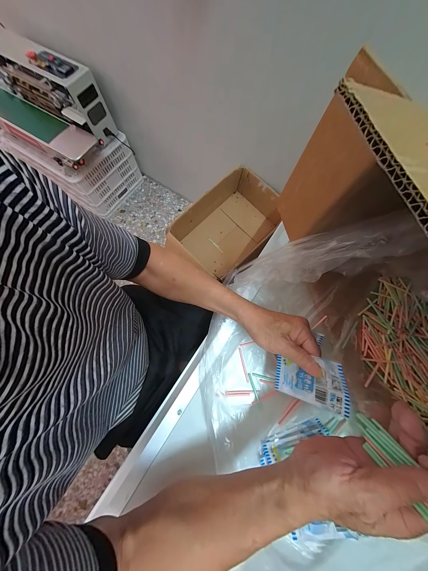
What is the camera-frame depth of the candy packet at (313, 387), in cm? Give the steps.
Edges: (276, 365), (349, 393)
Physical size across the line of sight ≈ 11.3 cm
Apparent size = sqrt((349 - 276)^2 + (393 - 365)^2) = 78 px
Focal length ≈ 190 px
Depth = focal length * physical size / apparent size = 190 * 11.3 / 78 = 27.5 cm
